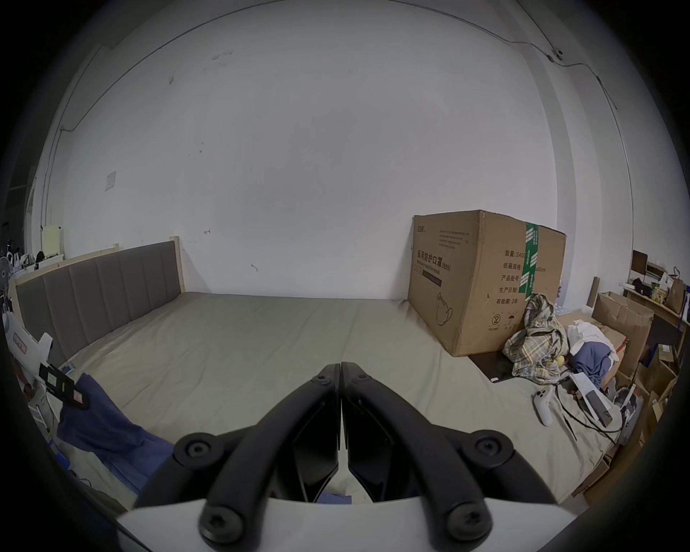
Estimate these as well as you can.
1. Camera distance of the surface at (245, 176)?
[A] 0.519 metres
[B] 1.950 metres
[C] 1.006 metres
[D] 0.268 metres
C
2. Say the depth of the surface at (492, 163).
[A] 1.627 metres
[B] 0.977 metres
[C] 0.352 metres
[D] 0.586 metres
B
3. please estimate depth for the surface at (449, 333)
[A] 1.192 metres
[B] 0.665 metres
[C] 2.137 metres
B
4. Between the surface at (465, 399) and the surface at (454, 188), how much farther out is the latter?
[A] 1.066 metres
[B] 1.846 metres
[C] 3.196 metres
[D] 0.616 metres
D
5. More than 2 metres between the camera and the surface at (405, 265)?
[A] No
[B] Yes
A
6. How far back from the lens is the surface at (206, 235)?
[A] 1.083 metres
[B] 2.048 metres
A
